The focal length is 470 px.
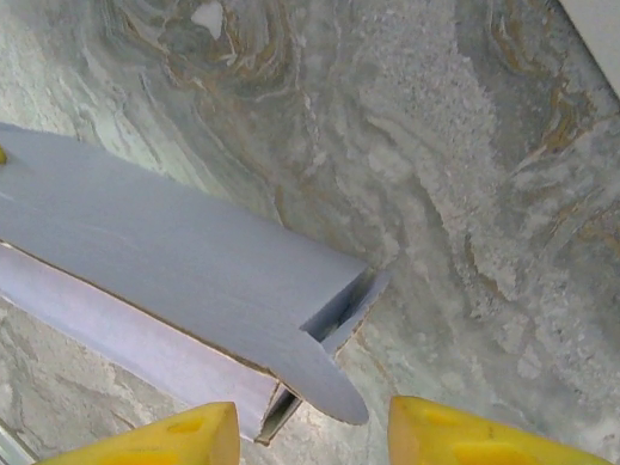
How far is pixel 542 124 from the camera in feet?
0.756

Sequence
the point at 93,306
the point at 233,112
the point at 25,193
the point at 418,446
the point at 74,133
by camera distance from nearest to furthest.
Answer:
the point at 418,446 < the point at 93,306 < the point at 25,193 < the point at 233,112 < the point at 74,133

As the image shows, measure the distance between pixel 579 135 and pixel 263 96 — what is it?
16.4cm

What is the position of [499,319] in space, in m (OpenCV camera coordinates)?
(0.097, 0.045, 0.236)

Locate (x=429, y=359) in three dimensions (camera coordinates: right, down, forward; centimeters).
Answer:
(6.3, 6.7, 24.4)

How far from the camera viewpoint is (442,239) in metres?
0.242

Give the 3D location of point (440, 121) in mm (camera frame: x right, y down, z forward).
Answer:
(67, -57, 242)

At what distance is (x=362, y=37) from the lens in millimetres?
250

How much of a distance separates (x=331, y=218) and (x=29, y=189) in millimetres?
144

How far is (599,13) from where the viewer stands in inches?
8.81

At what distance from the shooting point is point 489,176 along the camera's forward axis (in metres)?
0.237

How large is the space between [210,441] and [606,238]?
0.729ft

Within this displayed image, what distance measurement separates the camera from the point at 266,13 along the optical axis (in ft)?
0.859

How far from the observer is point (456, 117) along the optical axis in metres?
0.240

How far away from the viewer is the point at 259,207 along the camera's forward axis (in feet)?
0.870

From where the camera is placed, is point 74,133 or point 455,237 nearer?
point 455,237

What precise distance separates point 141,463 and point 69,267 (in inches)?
2.64

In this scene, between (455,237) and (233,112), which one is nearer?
(455,237)

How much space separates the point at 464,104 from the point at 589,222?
85mm

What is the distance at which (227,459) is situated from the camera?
3.32 inches

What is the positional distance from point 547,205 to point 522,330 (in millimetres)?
64

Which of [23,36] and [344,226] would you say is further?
[23,36]

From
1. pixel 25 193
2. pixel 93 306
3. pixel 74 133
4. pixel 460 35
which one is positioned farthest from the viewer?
pixel 74 133
